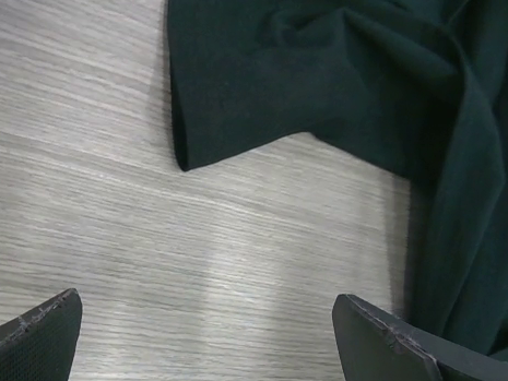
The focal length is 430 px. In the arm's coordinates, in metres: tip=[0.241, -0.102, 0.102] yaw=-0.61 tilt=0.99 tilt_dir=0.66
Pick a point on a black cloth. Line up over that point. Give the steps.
Black cloth: pixel (439, 84)
Where the gripper would land: (143, 292)
Offset right in the picture ~ 0.202 m
Offset up in the picture ~ 0.141 m
Picture right, in the arm's axes = (cos(yaw), sin(yaw)) = (cos(-0.61), sin(-0.61)) = (0.820, -0.573)
Picture up, in the arm's axes = (-sin(yaw), cos(yaw)) = (0.573, 0.820)
Move = offset right * picture right + offset up * picture up = 0.202 * (0.820, -0.573) + 0.141 * (0.573, 0.820) = (0.246, 0.000) m
Goal = tip + move = (0.241, -0.102) + (0.246, 0.000) = (0.487, -0.102) m
Distance to move = sqrt(0.246**2 + 0.000**2) = 0.246 m
Lined up before moving (within 0.02 m)? 0.246 >= 0.02, so no
